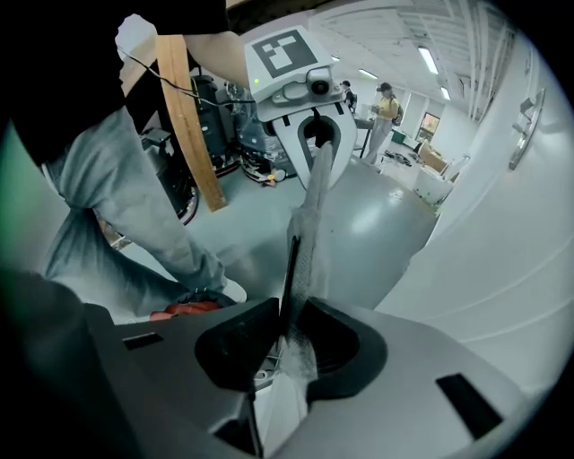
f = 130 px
* **lens-to-spot at column 215, row 124 distance:** 41.6 inches
* **real distance the spot at column 342, row 166 to the spot at column 282, row 204:** 40.9 inches
* **the spot at column 203, row 120 depth value:** 37.5 inches
* **closer one (the spot at column 331, row 203, the spot at column 285, row 264):** the spot at column 285, row 264
* **the spot at column 376, row 210 camera range:** 46.0 inches
* **closest between the spot at column 342, row 166 and the spot at column 282, row 204:** the spot at column 342, row 166
